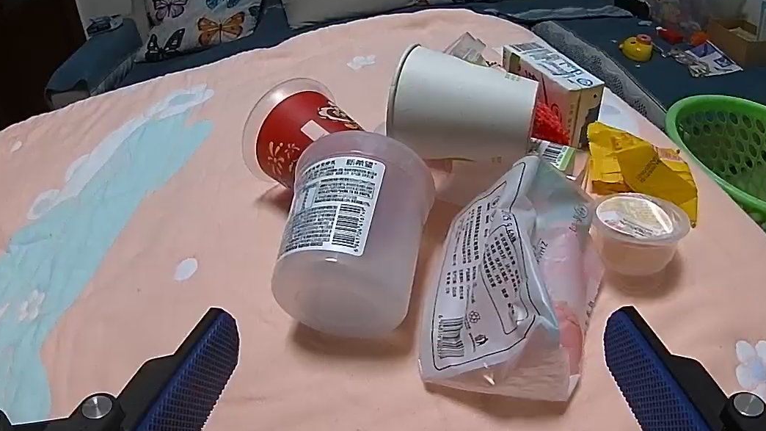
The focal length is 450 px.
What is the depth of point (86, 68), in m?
1.29
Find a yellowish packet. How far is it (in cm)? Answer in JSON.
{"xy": [624, 164], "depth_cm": 29.6}
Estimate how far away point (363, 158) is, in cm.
25.0
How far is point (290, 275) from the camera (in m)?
0.22
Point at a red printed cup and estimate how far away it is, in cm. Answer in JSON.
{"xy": [293, 114], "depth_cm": 31.3}
